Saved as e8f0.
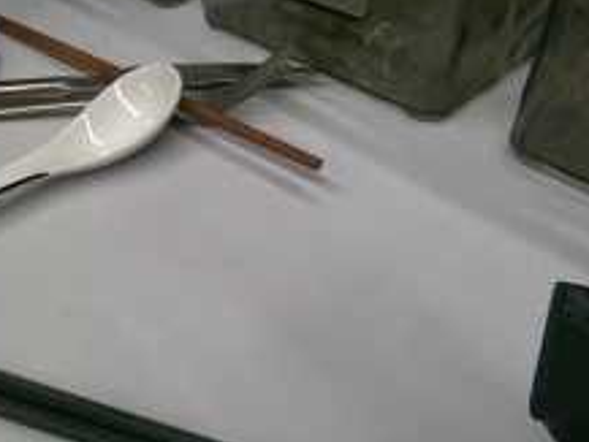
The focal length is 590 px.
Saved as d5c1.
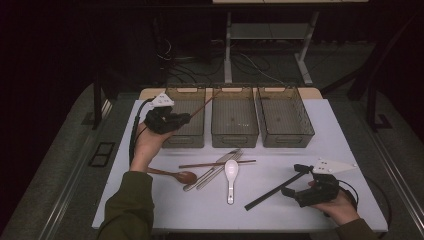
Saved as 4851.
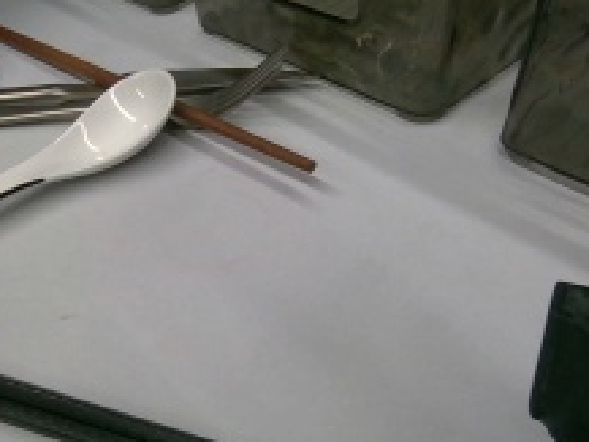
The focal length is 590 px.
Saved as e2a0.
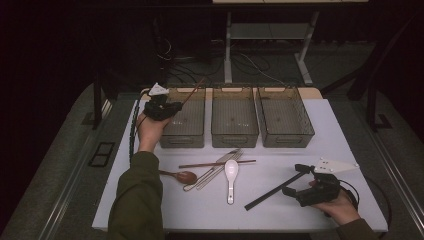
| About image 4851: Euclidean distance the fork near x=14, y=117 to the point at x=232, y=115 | 4.1 inches. |
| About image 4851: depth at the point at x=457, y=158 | 9.0 inches. |
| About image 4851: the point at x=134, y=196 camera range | 8.9 inches. |
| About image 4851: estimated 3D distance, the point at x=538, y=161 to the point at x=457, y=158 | 1.0 inches. |
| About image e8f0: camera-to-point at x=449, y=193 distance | 8.4 inches. |
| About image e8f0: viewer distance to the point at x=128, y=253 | 7.9 inches. |
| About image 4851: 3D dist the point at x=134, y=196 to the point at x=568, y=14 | 6.0 inches. |
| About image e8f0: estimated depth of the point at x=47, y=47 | 12.0 inches. |
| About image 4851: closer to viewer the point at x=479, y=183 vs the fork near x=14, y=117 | The point at x=479, y=183. |
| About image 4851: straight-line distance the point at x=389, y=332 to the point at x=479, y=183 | 2.8 inches. |
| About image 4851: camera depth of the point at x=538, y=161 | 8.7 inches. |
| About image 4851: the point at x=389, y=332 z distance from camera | 6.9 inches. |
